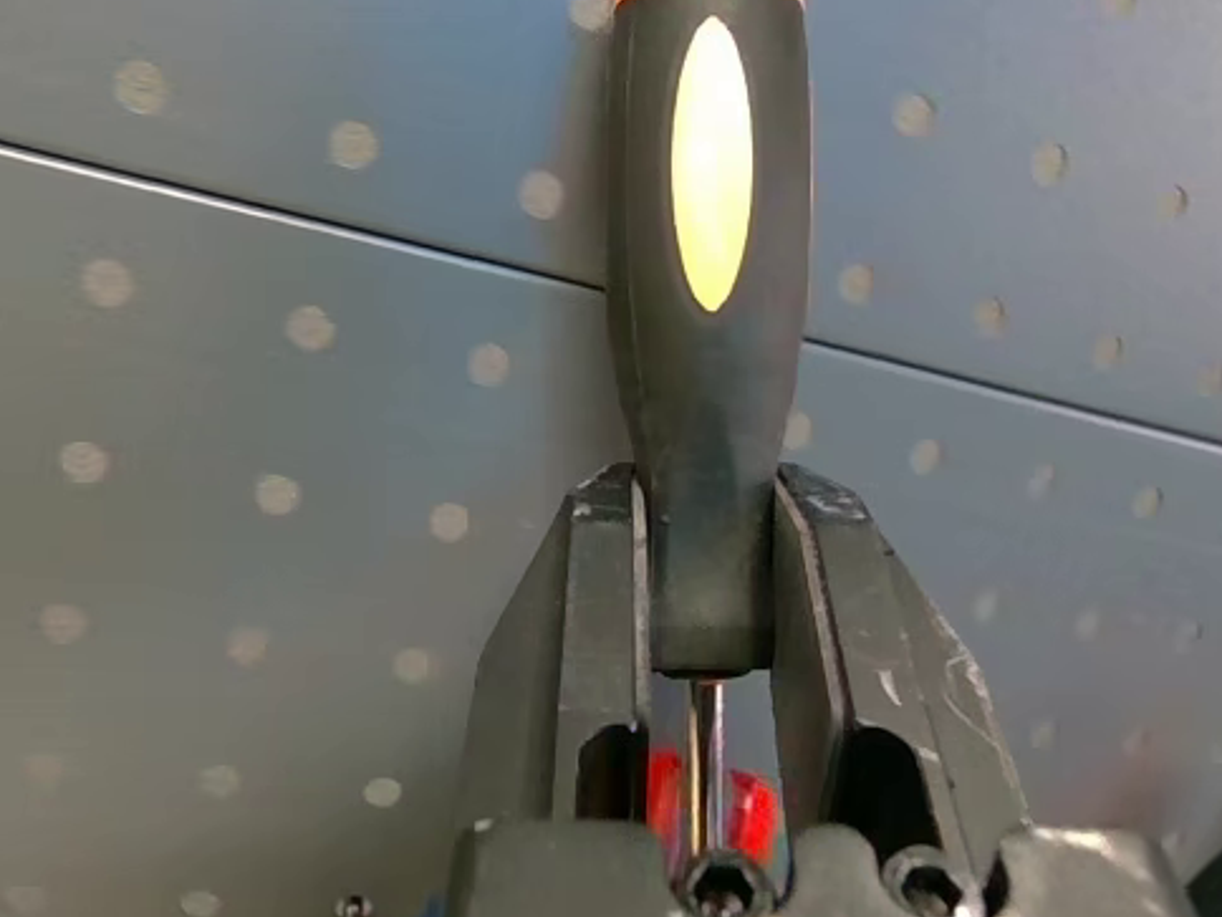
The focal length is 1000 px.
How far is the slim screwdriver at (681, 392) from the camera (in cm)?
11.6
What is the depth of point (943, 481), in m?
0.17
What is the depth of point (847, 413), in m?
0.16
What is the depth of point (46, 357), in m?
0.12
